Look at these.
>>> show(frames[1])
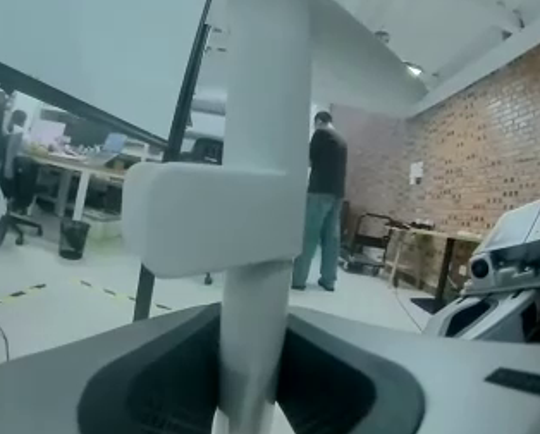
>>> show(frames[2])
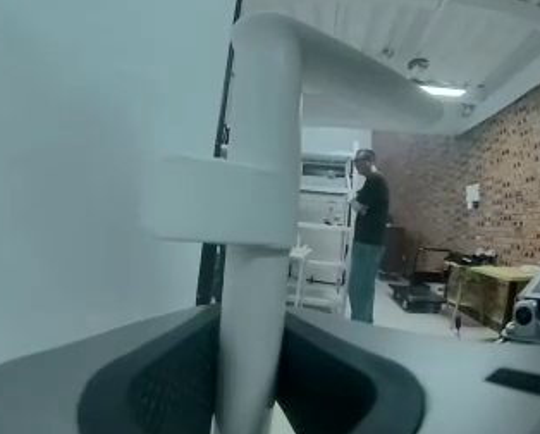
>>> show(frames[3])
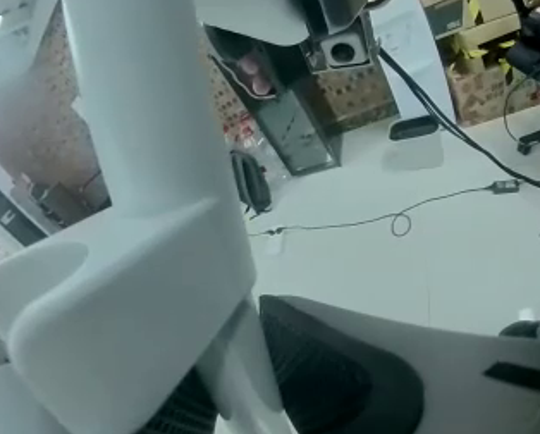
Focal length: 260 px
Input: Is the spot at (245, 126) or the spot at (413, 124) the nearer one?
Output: the spot at (413, 124)
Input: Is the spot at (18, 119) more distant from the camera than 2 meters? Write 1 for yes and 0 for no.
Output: 1
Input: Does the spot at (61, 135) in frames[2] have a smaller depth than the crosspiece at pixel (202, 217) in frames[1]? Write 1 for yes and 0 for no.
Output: 0
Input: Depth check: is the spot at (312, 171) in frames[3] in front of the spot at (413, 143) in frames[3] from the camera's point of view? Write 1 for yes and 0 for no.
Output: 0
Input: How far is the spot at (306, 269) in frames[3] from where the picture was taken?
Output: about 1.37 meters
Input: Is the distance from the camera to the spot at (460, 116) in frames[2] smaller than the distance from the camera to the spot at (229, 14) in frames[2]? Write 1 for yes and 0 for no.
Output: 0
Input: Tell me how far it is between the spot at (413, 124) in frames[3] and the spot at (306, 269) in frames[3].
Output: about 0.97 meters
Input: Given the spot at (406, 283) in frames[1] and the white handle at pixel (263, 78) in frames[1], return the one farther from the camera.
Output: the spot at (406, 283) in frames[1]
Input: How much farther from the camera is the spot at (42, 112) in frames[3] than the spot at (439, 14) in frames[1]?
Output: 0.78 meters
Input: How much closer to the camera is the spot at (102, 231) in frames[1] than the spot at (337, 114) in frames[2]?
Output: 1.10 meters
